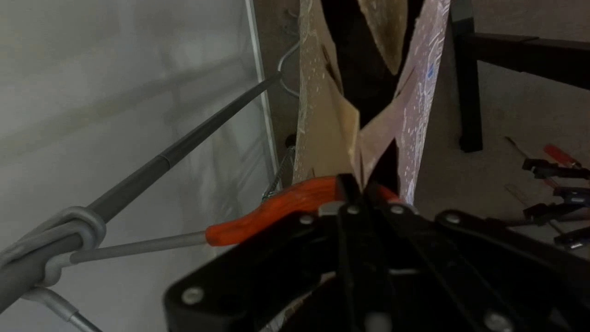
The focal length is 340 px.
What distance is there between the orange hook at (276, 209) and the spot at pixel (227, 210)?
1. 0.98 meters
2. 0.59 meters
1. 0.98 meters
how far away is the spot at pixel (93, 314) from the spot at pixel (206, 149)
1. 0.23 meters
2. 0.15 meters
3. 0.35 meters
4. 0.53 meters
4. 0.53 meters
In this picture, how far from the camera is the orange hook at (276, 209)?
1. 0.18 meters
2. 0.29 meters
1. 0.18 meters
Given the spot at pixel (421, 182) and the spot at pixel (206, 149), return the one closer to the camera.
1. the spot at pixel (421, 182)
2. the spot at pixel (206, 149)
2. the spot at pixel (206, 149)
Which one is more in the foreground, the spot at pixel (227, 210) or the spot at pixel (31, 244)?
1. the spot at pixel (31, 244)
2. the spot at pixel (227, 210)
1. the spot at pixel (31, 244)
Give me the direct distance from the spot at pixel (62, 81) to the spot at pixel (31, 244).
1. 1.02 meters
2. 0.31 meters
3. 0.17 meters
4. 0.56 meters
2. 0.31 meters
